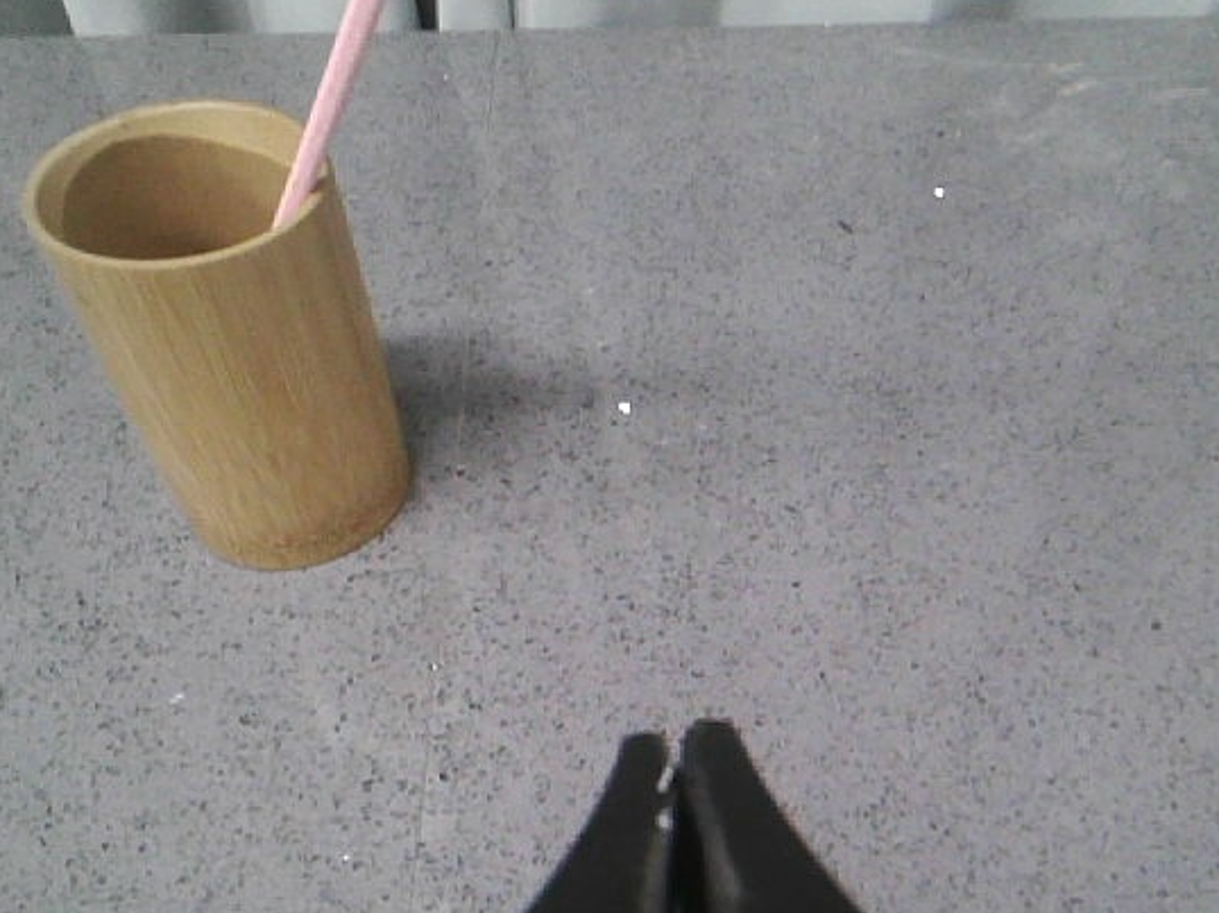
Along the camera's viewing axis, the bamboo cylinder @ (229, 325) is 0.298 m out.
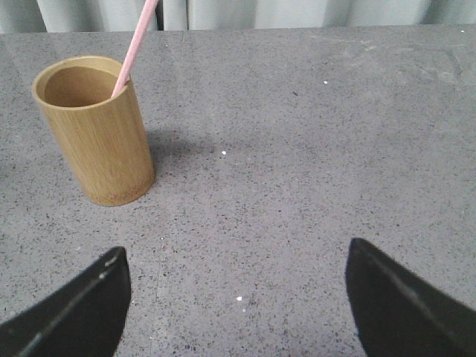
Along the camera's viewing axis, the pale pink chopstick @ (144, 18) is 0.264 m out.
